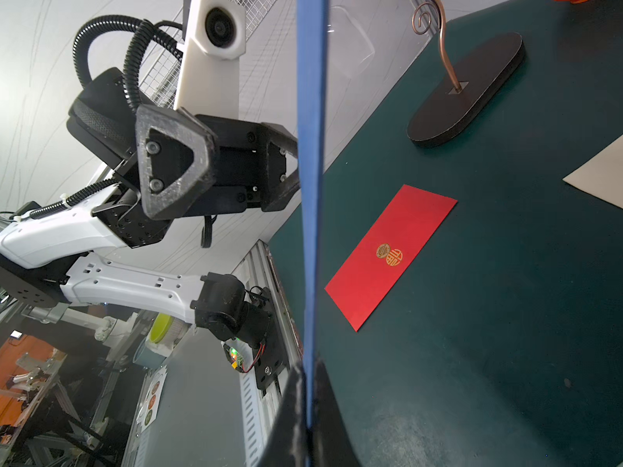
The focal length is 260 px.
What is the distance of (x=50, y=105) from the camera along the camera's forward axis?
539 mm

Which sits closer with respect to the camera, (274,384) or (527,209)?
(527,209)

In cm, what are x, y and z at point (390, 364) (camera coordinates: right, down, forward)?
(8.8, 13.6, 29.9)

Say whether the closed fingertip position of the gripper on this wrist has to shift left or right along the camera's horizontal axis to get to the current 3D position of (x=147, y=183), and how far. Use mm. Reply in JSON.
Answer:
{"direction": "left", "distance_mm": 104}

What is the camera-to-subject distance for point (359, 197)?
0.50m

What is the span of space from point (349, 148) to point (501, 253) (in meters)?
0.44

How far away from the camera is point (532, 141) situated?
31.2cm

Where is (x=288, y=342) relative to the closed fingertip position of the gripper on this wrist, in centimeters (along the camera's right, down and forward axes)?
(-3.4, 11.5, 32.9)

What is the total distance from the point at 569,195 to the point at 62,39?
0.85 meters

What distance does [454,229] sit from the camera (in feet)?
1.07

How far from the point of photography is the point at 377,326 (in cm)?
33.3

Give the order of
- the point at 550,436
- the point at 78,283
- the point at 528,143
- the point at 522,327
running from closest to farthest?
the point at 550,436 → the point at 522,327 → the point at 528,143 → the point at 78,283

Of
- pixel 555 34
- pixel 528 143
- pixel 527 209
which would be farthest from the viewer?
pixel 555 34

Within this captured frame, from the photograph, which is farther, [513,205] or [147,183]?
[513,205]

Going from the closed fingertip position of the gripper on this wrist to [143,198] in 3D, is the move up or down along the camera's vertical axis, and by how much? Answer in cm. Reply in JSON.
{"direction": "up", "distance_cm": 7.1}

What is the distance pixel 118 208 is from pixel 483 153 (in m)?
0.44

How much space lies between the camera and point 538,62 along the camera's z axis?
362mm

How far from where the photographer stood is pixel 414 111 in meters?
0.52

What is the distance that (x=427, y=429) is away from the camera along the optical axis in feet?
0.81

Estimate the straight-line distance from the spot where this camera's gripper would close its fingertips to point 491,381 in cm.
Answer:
21.8

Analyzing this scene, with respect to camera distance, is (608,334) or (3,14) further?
(3,14)

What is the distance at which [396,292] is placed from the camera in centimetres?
33.9

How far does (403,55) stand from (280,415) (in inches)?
30.56

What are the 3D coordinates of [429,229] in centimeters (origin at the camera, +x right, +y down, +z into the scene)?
(15.4, -0.6, 35.1)

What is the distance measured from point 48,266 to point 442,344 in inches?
18.60

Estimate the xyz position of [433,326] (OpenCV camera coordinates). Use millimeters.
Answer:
(130, 92, 286)

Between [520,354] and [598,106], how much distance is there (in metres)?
0.25
